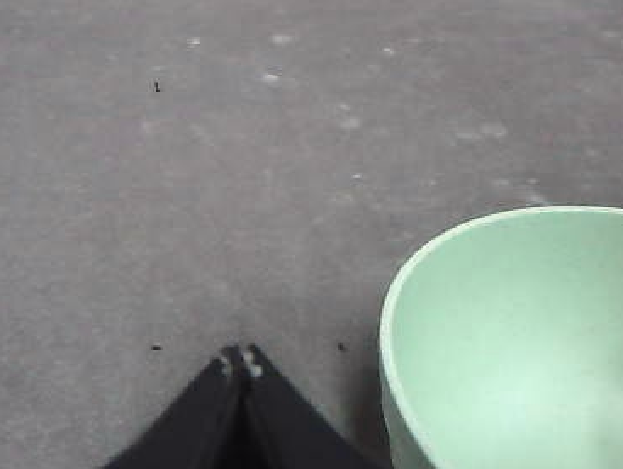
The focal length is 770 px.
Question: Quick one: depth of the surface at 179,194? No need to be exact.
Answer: Estimated at 0.40 metres.

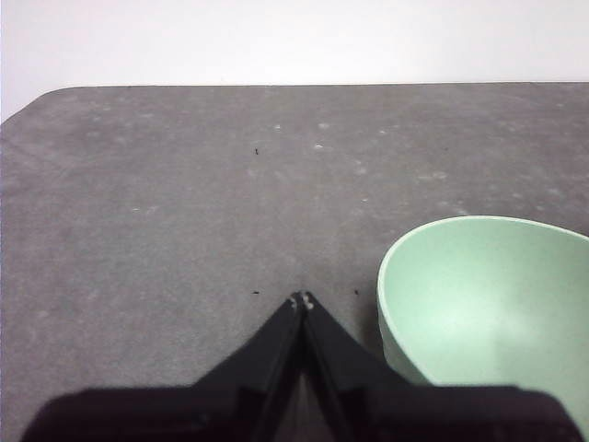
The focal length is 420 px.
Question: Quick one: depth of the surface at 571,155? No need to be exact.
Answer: Estimated at 0.52 metres.

